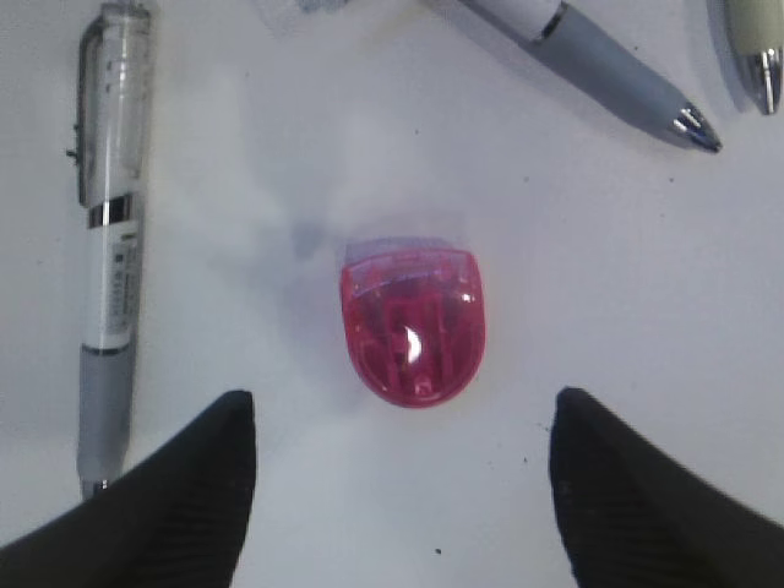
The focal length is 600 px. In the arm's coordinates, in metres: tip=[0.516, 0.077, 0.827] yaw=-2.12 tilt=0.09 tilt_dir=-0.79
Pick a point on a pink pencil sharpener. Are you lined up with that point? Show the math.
Pink pencil sharpener: at (413, 321)
Going straight down, the gripper lands at: (399, 359)
Offset right in the picture ~ 0.004 m
Offset up in the picture ~ 0.009 m
Picture right, in the arm's axes = (cos(yaw), sin(yaw)) = (cos(-2.12), sin(-2.12)) = (-0.522, -0.853)
Picture up, in the arm's axes = (-sin(yaw), cos(yaw)) = (0.853, -0.522)
Move = offset right * picture right + offset up * picture up = 0.004 * (-0.522, -0.853) + 0.009 * (0.853, -0.522) = (0.006, -0.008) m
Target = tip + move = (0.516, 0.077) + (0.006, -0.008) = (0.522, 0.069) m
Length of the move = sqrt(0.006**2 + (-0.008)**2) = 0.010 m
Lined up (within 0.02 m)? 0.010 < 0.02, so yes
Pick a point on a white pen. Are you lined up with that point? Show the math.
White pen: at (112, 245)
Going straight down, the gripper lands at: (399, 359)
Offset right in the picture ~ -0.072 m
Offset up in the picture ~ 0.029 m
Picture right, in the arm's axes = (cos(yaw), sin(yaw)) = (cos(-2.12), sin(-2.12)) = (-0.522, -0.853)
Picture up, in the arm's axes = (-sin(yaw), cos(yaw)) = (0.853, -0.522)
Move = offset right * picture right + offset up * picture up = -0.072 * (-0.522, -0.853) + 0.029 * (0.853, -0.522) = (0.062, 0.046) m
Target = tip + move = (0.516, 0.077) + (0.062, 0.046) = (0.578, 0.123) m
Length of the move = sqrt(0.062**2 + 0.046**2) = 0.077 m
Lined up (within 0.02 m)? 0.077 >= 0.02, so no
